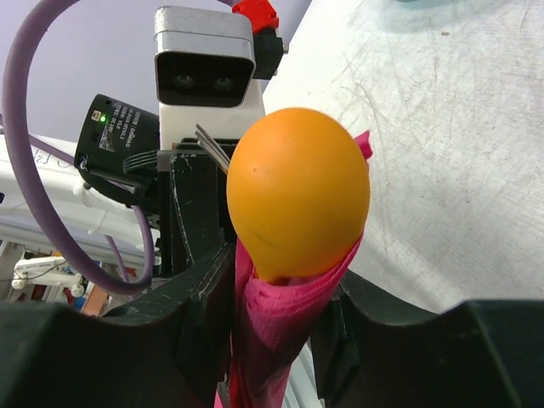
(1) Roughly how far is the spot at (332, 342) from the spot at (130, 313) in the actual scene (millimetres)?
Solution: around 48 millimeters
(2) Which is closest to the camera between the spot at (379, 222) and the spot at (332, 342)?
Solution: the spot at (332, 342)
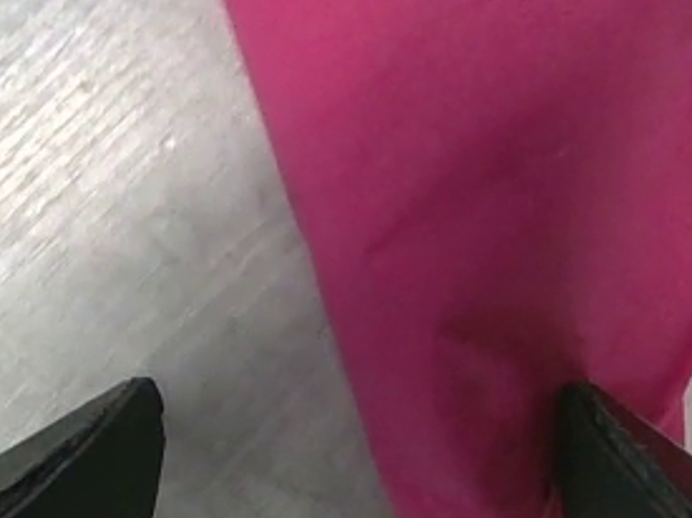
(3) Roughly how far is the spot at (491, 199) from the spot at (376, 91) in the actual scene (millimetres)?
Solution: around 23 millimeters
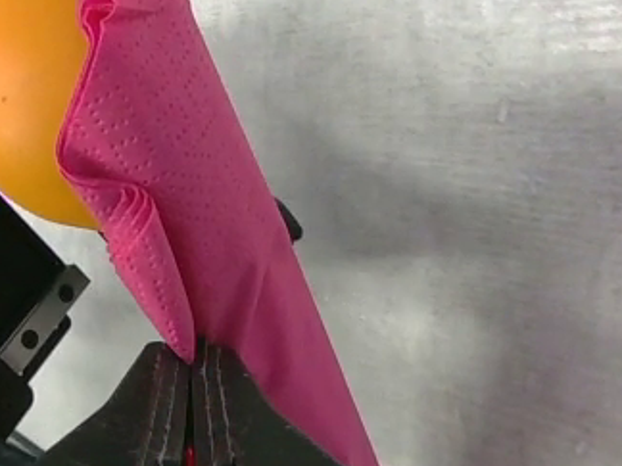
(4) Roughly how far is the spot at (183, 307) from the spot at (158, 171) in the actual scene (millimetres)?
Solution: around 24 millimeters
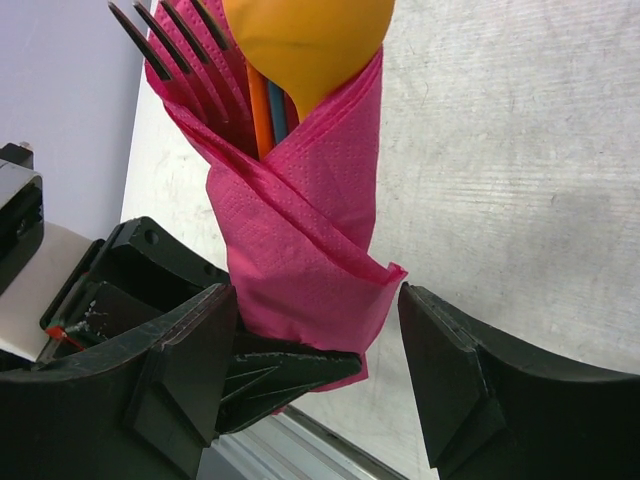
(5) Roughly how far is the spot at (287, 198) from the spot at (233, 42) in the actual scene (millimetres)?
Solution: around 45 millimeters
